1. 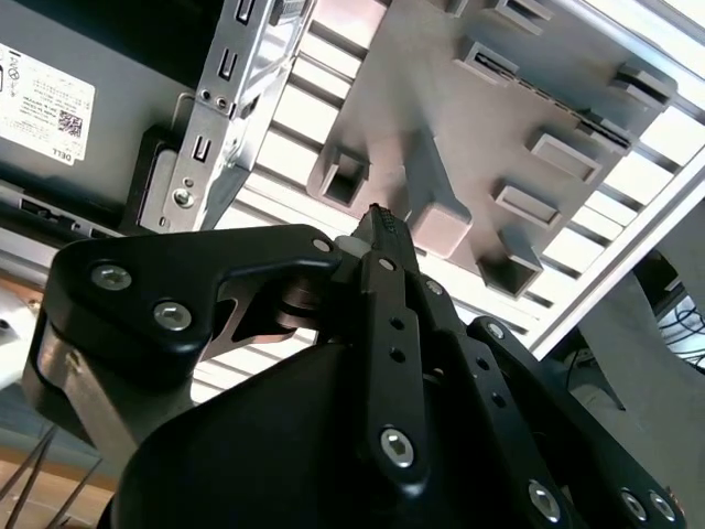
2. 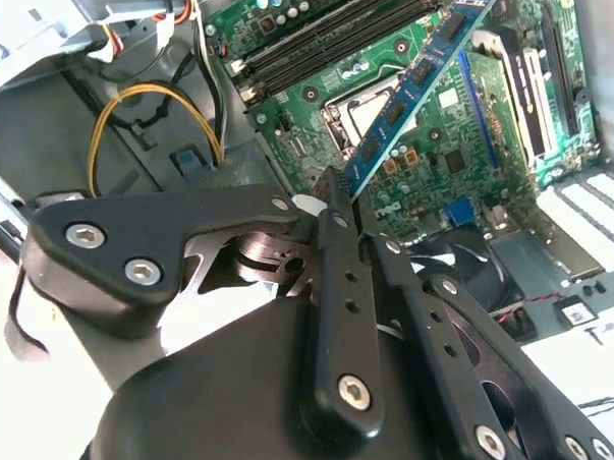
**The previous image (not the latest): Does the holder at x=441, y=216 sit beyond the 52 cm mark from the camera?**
Nope

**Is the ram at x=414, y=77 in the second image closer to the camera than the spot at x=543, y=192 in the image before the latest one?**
Yep

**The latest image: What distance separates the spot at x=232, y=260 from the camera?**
11.3 cm

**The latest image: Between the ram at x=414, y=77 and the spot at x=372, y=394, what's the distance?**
12.2 cm

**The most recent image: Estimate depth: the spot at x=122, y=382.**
6.7 cm

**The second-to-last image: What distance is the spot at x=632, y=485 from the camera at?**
8.5 cm

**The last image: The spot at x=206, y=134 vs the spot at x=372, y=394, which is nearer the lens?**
The spot at x=372, y=394

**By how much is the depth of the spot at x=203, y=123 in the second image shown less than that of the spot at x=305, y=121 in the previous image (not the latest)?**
5.2 cm

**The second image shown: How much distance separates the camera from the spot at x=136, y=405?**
5.7 cm

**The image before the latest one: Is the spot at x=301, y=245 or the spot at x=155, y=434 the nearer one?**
The spot at x=155, y=434

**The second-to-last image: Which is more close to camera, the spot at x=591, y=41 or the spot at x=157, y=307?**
The spot at x=157, y=307

